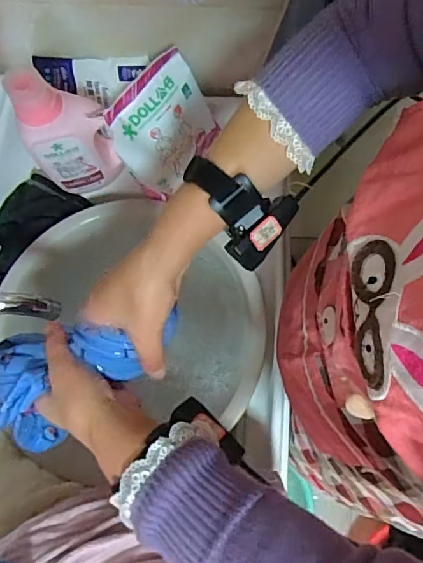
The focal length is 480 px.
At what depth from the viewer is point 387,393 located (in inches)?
10.30

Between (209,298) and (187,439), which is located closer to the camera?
(187,439)

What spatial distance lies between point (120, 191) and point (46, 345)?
1.285 ft

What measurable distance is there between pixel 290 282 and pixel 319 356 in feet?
0.360

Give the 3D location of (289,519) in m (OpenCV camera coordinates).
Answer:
(0.054, 0.150, 0.323)

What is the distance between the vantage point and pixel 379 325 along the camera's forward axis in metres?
0.262

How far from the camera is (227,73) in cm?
74.0

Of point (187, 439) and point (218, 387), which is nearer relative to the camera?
point (187, 439)

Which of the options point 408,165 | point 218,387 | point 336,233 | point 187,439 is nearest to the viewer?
point 408,165

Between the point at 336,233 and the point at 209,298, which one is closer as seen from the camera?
the point at 336,233

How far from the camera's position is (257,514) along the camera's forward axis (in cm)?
32.5

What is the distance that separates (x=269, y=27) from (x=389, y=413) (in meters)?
0.574

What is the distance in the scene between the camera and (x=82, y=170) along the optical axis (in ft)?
2.305

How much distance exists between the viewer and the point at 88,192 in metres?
0.780

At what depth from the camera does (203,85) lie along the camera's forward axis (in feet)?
2.533

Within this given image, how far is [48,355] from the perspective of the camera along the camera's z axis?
44.1 cm

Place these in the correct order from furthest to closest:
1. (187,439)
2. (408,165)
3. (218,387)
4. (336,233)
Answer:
1. (218,387)
2. (336,233)
3. (187,439)
4. (408,165)

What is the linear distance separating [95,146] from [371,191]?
474mm

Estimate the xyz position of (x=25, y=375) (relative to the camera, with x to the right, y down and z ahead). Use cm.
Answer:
(-15.2, 7.4, 43.3)

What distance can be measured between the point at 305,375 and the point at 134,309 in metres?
0.174

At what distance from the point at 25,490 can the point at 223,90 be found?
24.89 inches

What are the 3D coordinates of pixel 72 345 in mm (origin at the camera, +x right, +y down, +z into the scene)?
(-116, 50, 438)

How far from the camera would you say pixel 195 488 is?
13.51 inches
